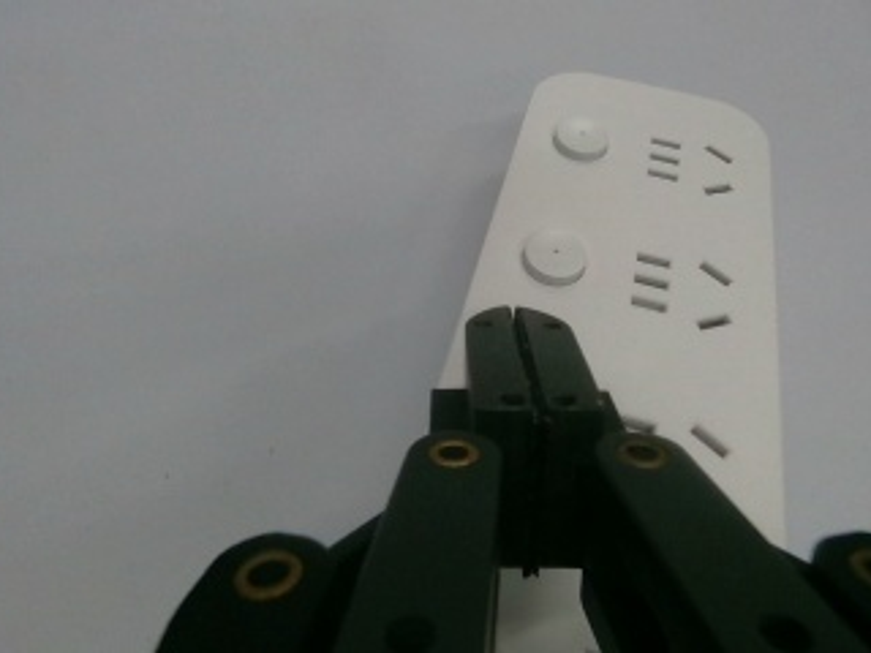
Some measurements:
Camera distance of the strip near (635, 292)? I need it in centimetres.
About 13 cm
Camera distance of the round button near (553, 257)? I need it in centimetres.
About 13 cm
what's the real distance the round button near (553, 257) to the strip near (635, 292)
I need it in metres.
About 0.02 m
